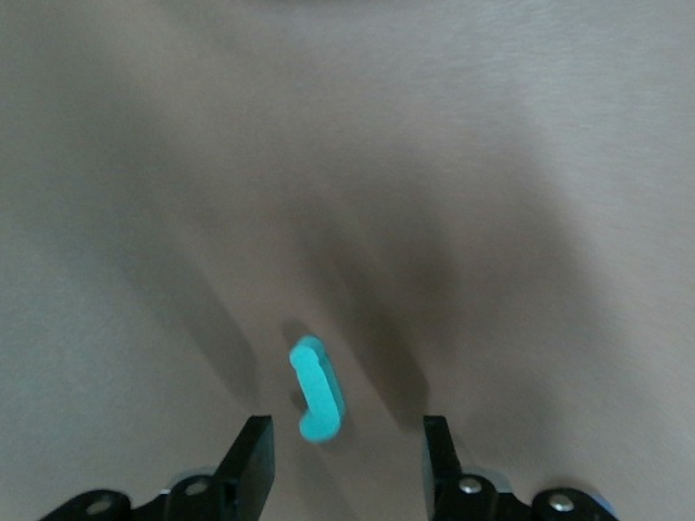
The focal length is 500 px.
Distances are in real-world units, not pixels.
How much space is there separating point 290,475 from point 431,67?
141 mm

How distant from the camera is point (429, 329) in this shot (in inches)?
6.01

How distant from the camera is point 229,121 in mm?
150

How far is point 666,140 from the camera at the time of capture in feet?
0.412

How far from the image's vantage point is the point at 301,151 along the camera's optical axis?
0.147 meters

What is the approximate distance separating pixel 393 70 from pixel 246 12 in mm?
45

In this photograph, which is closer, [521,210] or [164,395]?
[521,210]

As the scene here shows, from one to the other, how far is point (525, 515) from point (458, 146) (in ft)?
0.308

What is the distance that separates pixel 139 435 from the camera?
185 mm

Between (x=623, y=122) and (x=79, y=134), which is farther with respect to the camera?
(x=79, y=134)

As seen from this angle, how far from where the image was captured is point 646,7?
0.119 meters

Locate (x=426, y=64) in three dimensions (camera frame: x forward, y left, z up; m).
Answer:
(0.134, -0.022, 0.053)

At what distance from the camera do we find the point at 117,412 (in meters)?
0.185

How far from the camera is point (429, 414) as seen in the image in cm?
16.0

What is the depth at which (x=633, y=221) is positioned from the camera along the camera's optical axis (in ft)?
0.434

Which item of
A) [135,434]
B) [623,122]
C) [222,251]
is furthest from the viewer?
[135,434]

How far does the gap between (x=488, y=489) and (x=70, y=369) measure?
0.151 m

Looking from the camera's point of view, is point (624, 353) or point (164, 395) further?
point (164, 395)

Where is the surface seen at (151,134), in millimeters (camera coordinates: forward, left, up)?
(156, 60, 39)

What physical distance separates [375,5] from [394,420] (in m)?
0.125

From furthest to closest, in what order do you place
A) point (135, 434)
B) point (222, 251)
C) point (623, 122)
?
1. point (135, 434)
2. point (222, 251)
3. point (623, 122)

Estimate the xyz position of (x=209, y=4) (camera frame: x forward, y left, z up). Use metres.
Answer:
(0.142, 0.039, 0.073)

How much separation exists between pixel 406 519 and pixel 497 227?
0.346 ft
